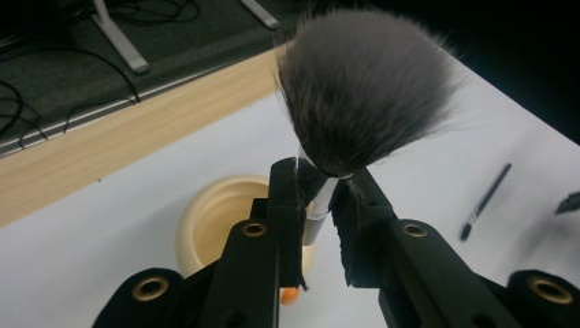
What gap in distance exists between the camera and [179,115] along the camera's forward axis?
15.82 inches

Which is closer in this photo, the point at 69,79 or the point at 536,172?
the point at 536,172

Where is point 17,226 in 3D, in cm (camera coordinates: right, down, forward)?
(-25.7, 5.8, 27.8)

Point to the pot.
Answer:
(205, 219)

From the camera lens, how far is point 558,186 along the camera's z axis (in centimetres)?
42.4

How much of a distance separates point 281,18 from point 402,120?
174.6 cm

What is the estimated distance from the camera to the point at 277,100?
0.419m

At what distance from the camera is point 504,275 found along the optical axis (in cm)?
33.9

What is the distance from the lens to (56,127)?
1.083 m

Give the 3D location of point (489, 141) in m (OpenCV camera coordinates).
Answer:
(0.302, -0.035, 0.448)

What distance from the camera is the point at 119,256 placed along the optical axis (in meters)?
0.280

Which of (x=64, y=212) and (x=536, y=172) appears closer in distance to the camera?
(x=64, y=212)

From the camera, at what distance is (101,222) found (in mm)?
293

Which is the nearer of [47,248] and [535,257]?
[47,248]

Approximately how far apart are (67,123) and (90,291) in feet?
3.567

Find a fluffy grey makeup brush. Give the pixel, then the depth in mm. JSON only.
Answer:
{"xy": [367, 88], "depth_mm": 65}

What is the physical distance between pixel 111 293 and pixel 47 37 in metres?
1.525

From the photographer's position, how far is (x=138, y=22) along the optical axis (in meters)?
1.426
